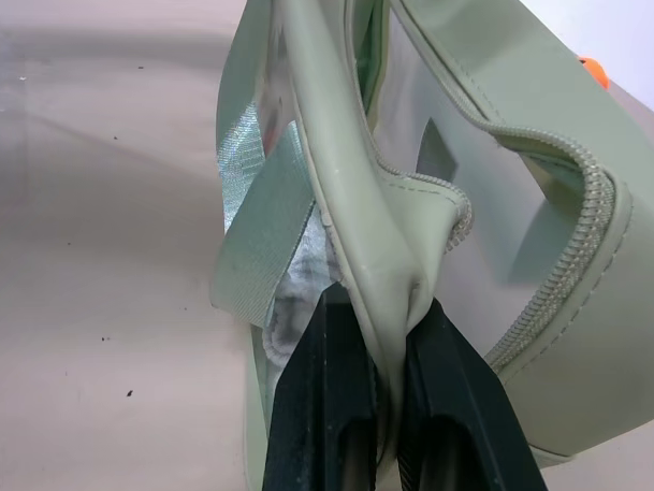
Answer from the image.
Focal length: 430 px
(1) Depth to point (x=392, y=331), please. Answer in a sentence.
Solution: Point (x=392, y=331) is at a depth of 6.6 cm.
